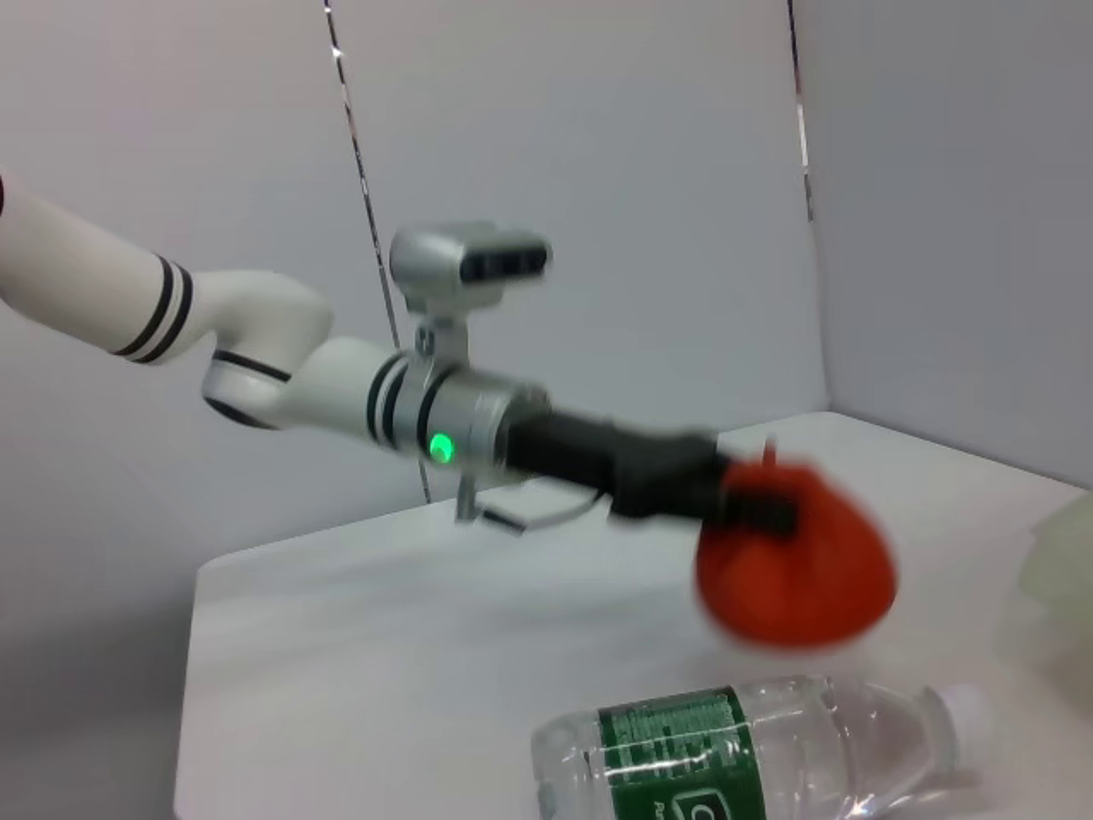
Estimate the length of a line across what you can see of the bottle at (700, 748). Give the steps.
True size: about 18.4 cm
Opposite edges: (531, 748), (989, 748)
Size in pixels = 989 - 531 = 458 px
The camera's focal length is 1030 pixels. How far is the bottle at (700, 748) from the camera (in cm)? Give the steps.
Depth = focal length * true size / size in pixels = 1030 * 18.4 / 458 = 41.4 cm
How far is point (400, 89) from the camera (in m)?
0.83
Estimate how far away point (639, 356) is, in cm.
94.7
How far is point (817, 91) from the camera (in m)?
0.92
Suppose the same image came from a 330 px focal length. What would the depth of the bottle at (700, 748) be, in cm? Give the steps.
Depth = focal length * true size / size in pixels = 330 * 18.4 / 458 = 13.3 cm
